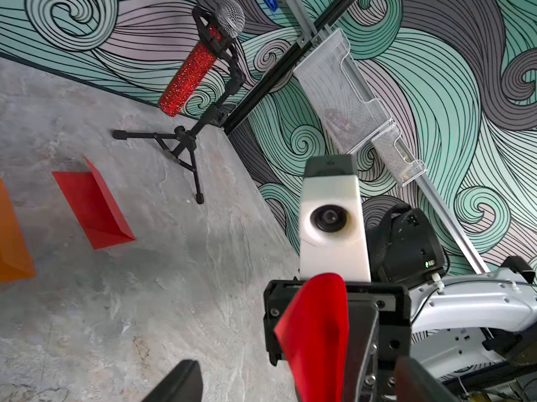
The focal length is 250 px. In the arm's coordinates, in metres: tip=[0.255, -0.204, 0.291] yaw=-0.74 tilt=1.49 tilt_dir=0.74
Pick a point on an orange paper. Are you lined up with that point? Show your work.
Orange paper: pixel (3, 258)
Going straight down, the gripper lands: below the picture
Error right in the picture: about -0.154 m
Error up in the picture: about 0.156 m
Picture right, in the arm's axes = (cos(yaw), sin(yaw)) = (cos(-0.74), sin(-0.74)) = (0.738, -0.674)
Picture up, in the arm's axes = (-sin(yaw), cos(yaw)) = (0.674, 0.738)
Move = error right * picture right + error up * picture up = -0.154 * (0.738, -0.674) + 0.156 * (0.674, 0.738) = (-0.009, 0.219) m
Goal = tip + move = (0.255, -0.204) + (-0.009, 0.219) = (0.246, 0.015) m
Length of the move = sqrt((-0.009)^2 + 0.219^2) = 0.219 m
Lined up (within 0.02 m)? 0.219 >= 0.02, so no
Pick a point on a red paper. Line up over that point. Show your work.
Red paper: pixel (84, 187)
Going straight down, the gripper lands: below the picture
Error right in the picture: about -0.165 m
Error up in the picture: about 0.292 m
Picture right, in the arm's axes = (cos(yaw), sin(yaw)) = (cos(-0.74), sin(-0.74)) = (0.738, -0.674)
Picture up, in the arm's axes = (-sin(yaw), cos(yaw)) = (0.674, 0.738)
Move = error right * picture right + error up * picture up = -0.165 * (0.738, -0.674) + 0.292 * (0.674, 0.738) = (0.075, 0.327) m
Goal = tip + move = (0.255, -0.204) + (0.075, 0.327) = (0.330, 0.123) m
Length of the move = sqrt(0.075^2 + 0.327^2) = 0.335 m
Lined up already (within 0.02 m)? 0.335 >= 0.02, so no
